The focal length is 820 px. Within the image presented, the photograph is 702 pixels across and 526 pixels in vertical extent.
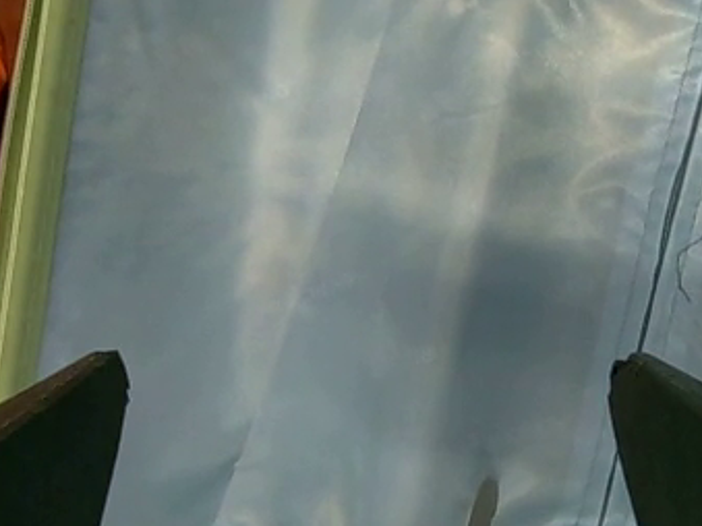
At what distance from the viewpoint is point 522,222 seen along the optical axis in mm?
317

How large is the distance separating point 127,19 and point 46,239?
0.293 feet

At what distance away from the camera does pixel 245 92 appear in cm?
36.4

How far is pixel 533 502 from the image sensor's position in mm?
317

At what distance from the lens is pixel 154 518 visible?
0.385m

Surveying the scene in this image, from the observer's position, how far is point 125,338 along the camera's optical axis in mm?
351

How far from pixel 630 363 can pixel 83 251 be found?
24.1cm

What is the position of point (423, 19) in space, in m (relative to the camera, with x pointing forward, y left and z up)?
(0.335, -0.030, 0.101)

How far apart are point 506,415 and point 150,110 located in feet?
0.618

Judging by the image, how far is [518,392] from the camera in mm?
320

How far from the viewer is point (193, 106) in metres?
0.348

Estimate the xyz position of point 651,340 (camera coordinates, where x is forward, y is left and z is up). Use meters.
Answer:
(0.300, -0.112, -0.029)

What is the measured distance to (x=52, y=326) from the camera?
32.2 cm

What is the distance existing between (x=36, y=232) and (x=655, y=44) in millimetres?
239

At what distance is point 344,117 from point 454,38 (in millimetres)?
62

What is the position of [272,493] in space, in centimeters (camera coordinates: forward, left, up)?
(38.1, 3.6, -10.7)

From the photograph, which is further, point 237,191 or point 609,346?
point 237,191

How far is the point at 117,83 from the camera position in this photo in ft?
1.042

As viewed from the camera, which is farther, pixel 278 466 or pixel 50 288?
pixel 278 466

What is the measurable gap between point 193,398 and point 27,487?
278mm

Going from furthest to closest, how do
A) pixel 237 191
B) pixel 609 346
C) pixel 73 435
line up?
pixel 237 191, pixel 609 346, pixel 73 435

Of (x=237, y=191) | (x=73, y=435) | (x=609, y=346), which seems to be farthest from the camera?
(x=237, y=191)
